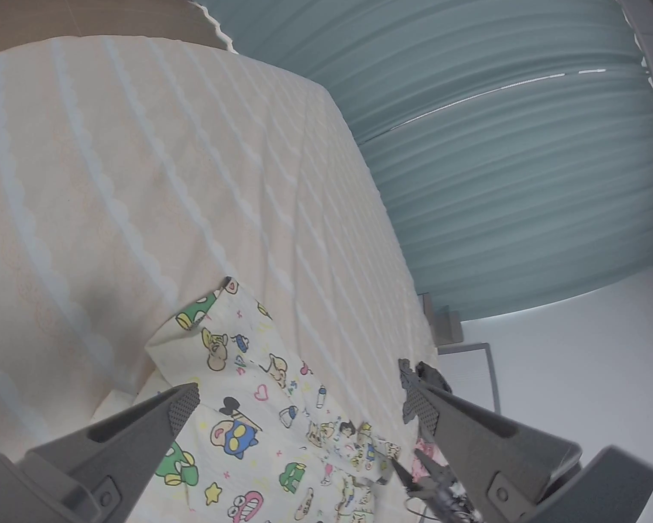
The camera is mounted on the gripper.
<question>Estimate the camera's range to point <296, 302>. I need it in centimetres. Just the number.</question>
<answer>33</answer>
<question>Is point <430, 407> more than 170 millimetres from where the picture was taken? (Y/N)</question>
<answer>N</answer>
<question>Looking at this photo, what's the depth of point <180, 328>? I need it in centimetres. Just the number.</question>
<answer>16</answer>
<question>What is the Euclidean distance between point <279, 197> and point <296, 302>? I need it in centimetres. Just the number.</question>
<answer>17</answer>
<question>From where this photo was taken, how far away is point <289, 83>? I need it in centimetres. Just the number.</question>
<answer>57</answer>
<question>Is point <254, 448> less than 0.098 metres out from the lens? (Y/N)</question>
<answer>N</answer>
